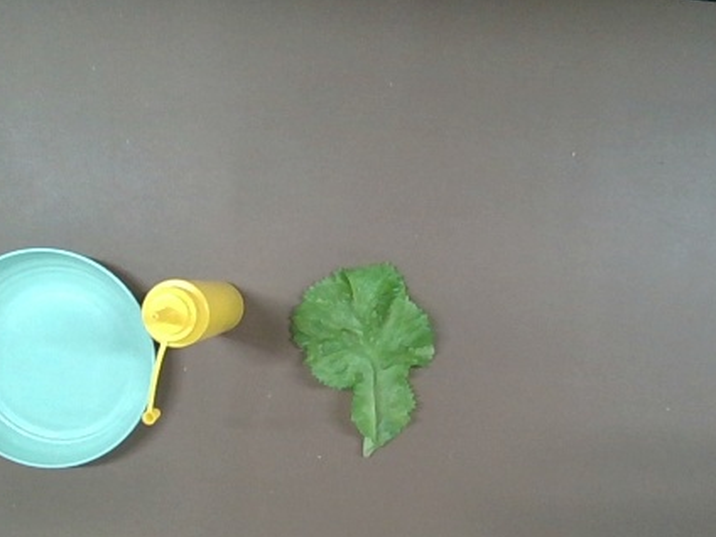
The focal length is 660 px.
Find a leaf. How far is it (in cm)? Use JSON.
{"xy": [362, 331], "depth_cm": 58.2}
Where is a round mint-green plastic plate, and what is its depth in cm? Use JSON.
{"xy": [46, 348], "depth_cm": 59.9}
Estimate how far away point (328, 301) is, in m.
0.584
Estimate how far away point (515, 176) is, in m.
0.573
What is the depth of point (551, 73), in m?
0.564
